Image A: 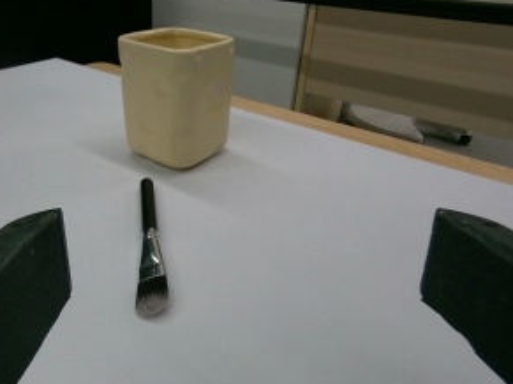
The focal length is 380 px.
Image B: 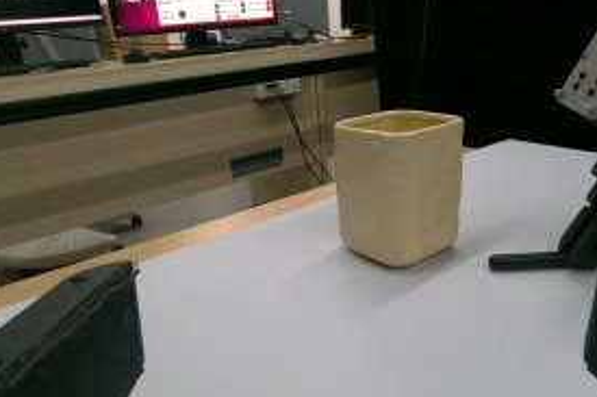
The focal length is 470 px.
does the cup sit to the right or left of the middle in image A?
left

